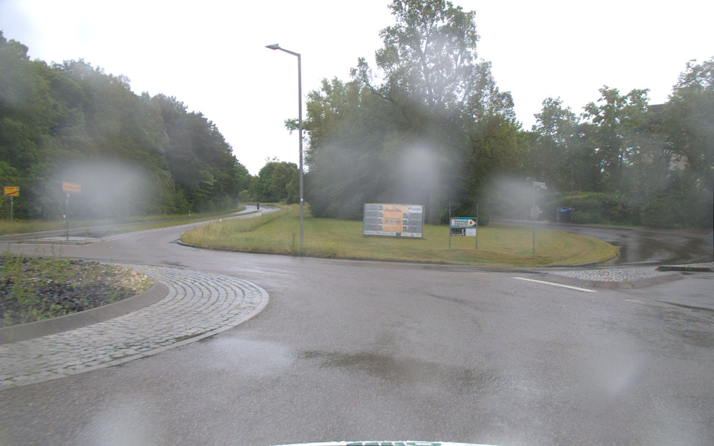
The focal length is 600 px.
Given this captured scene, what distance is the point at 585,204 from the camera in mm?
66024

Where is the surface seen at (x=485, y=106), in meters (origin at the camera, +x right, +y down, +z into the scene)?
(11.41, -10.01, 55.78)

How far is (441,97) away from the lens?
2442 inches

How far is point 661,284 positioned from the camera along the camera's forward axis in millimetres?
15228

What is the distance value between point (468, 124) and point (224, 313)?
2304 inches

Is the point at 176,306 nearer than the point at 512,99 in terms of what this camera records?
Yes

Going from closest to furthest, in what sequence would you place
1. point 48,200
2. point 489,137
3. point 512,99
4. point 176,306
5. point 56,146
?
point 176,306 → point 48,200 → point 489,137 → point 512,99 → point 56,146

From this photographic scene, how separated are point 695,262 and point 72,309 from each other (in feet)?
64.6

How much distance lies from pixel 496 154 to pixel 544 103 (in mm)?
20265

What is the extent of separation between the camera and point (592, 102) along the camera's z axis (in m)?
77.6

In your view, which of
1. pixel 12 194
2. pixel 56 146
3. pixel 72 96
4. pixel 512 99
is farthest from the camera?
pixel 72 96

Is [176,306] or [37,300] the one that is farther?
[176,306]

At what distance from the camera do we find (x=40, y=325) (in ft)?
25.4

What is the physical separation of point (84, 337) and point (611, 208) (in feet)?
218

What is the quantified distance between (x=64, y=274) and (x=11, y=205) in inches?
1413

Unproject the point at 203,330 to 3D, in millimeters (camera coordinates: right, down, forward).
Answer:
(-2083, 1390, 7834)

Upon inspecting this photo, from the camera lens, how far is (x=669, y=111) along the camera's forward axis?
173ft

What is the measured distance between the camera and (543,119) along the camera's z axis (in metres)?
76.9

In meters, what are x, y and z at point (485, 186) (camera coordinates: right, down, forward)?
(12.51, -3.22, 61.32)

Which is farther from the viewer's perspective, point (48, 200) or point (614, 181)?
point (614, 181)

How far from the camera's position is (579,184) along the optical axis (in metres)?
79.4

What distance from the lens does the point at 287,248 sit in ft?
84.0

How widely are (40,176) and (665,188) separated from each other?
200 ft
